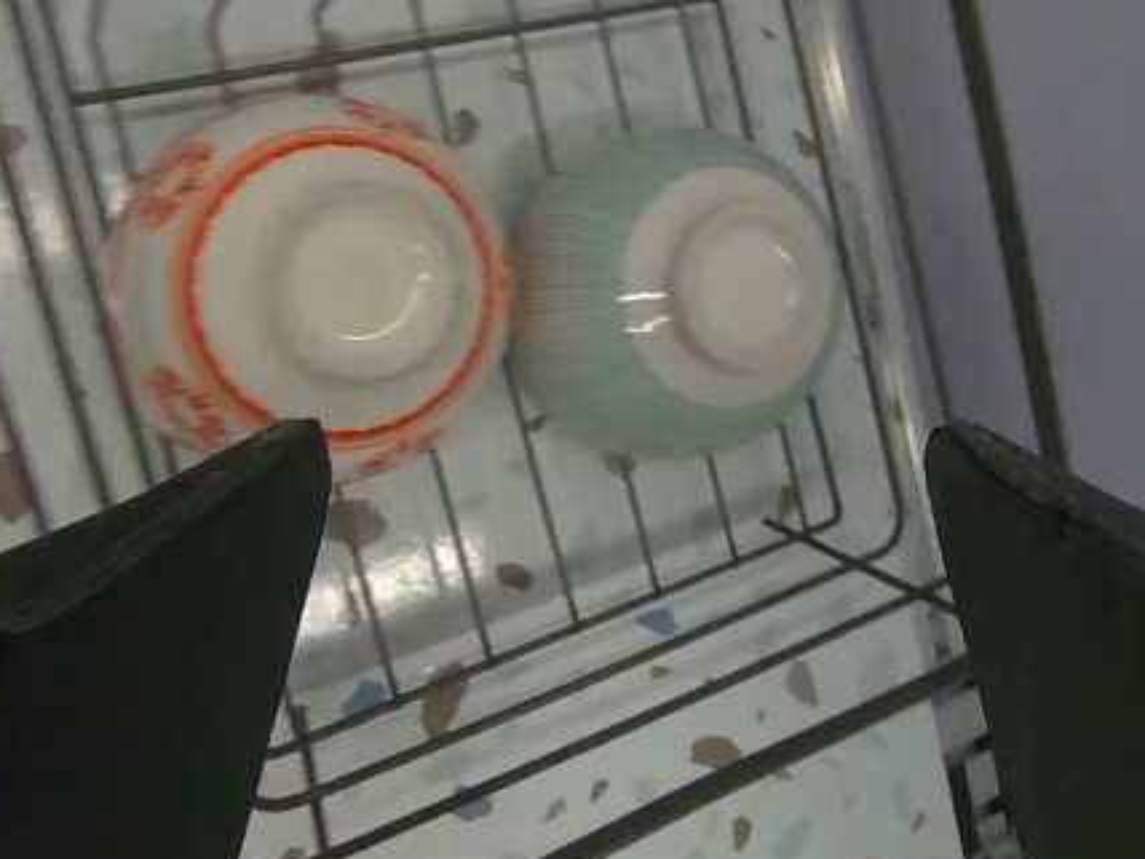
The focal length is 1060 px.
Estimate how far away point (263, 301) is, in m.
0.245
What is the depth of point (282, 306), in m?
0.246
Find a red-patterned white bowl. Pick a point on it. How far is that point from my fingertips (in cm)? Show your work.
Where the fingertips would meet: pixel (621, 442), depth ≈ 14.9 cm
Red-patterned white bowl: pixel (303, 266), depth ≈ 24.8 cm
Forward = object depth − fingertip depth = 24.8 − 14.9 = 9.9 cm
Right of the fingertips ≈ -7.6 cm
Down from the fingertips ≈ -3.0 cm
Straight-line distance = √(forward² + right² + down²) = √(9.9² + (-7.6)² + (-3.0)²) = 12.8 cm
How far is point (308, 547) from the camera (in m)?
0.142
